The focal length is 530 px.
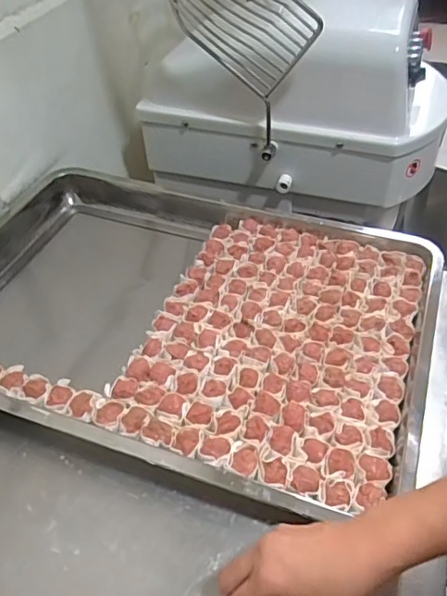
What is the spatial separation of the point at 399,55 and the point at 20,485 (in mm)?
736

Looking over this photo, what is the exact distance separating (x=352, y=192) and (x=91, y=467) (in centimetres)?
59.2

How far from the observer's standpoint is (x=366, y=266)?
660 mm

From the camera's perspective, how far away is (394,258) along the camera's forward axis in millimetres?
664

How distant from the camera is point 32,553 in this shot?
48.8 centimetres

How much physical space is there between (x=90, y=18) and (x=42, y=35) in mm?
133

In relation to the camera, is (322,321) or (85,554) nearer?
(85,554)

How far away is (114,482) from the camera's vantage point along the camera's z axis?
1.738 feet

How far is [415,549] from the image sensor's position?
1.173ft

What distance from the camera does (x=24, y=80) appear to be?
75.9cm

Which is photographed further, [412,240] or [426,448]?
[412,240]

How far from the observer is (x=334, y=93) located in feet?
2.708

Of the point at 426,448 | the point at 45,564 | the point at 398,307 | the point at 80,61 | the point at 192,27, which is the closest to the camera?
the point at 45,564

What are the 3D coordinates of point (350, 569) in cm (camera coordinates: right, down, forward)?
(8.7, 18.2, 36.4)

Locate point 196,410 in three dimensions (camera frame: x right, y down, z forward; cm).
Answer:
(-2.5, 11.0, 53.4)

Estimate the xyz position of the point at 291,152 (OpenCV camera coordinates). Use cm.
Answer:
(11.4, -24.5, 85.6)

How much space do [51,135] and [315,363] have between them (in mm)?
559

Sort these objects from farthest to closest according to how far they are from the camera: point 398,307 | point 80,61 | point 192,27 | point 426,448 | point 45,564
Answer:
point 80,61
point 192,27
point 398,307
point 426,448
point 45,564

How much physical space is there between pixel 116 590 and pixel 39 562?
0.242 ft

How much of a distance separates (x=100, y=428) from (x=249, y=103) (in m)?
0.556

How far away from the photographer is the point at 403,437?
51.0 centimetres

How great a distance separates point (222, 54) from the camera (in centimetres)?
76.2

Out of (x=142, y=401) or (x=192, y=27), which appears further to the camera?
(x=192, y=27)
